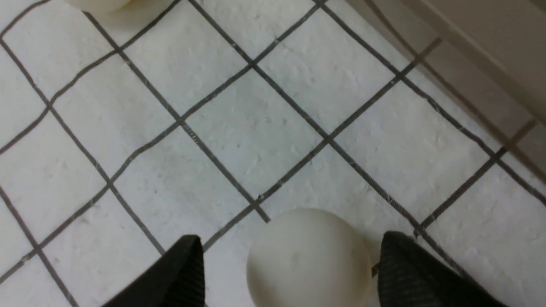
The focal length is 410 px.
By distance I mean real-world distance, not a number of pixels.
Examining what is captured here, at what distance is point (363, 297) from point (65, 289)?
4.50 inches

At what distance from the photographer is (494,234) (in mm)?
147

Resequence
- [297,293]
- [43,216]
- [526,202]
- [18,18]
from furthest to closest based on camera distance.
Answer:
[18,18], [43,216], [526,202], [297,293]

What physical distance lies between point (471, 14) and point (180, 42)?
0.136 m

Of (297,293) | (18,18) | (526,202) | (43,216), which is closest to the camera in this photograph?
(297,293)

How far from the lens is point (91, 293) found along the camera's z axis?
160 millimetres

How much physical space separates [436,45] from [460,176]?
0.171 ft

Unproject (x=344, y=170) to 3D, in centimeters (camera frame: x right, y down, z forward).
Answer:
(2.8, 0.7, 16.0)

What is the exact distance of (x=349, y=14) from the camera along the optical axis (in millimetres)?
178

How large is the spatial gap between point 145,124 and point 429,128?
4.56 inches

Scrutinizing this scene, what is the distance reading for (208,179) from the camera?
0.545 feet

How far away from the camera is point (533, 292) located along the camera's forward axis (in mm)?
141

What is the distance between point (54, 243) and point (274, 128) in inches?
3.93

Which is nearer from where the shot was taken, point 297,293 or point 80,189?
point 297,293

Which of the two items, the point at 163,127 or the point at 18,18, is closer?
the point at 163,127

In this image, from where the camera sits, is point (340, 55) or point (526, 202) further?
point (340, 55)

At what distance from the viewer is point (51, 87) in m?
0.187

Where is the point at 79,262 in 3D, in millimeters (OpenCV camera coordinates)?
(-76, 43, 164)

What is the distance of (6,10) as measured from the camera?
20.2cm

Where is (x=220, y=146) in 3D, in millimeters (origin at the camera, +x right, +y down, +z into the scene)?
(-21, -3, 169)

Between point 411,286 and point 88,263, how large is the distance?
12.6 cm

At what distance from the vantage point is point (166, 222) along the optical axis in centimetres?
16.4

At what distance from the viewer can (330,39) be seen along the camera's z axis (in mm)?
176
